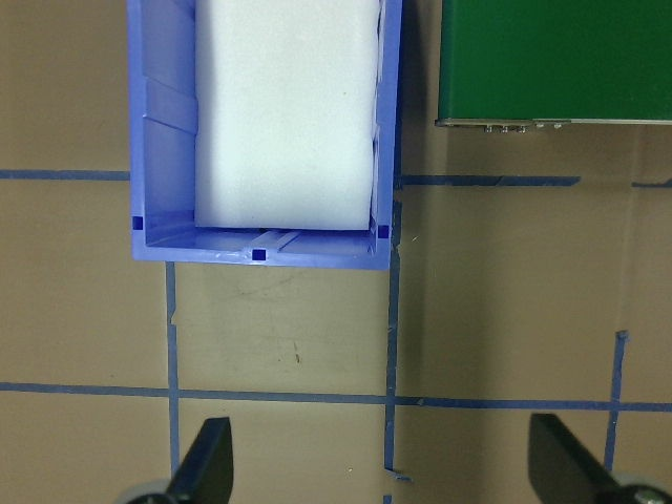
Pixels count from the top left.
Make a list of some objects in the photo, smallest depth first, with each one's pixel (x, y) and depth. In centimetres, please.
1. blue plastic bin: [161, 33]; 39.5 cm
2. green box: [508, 62]; 41.5 cm
3. white foam sheet: [286, 88]; 46.6 cm

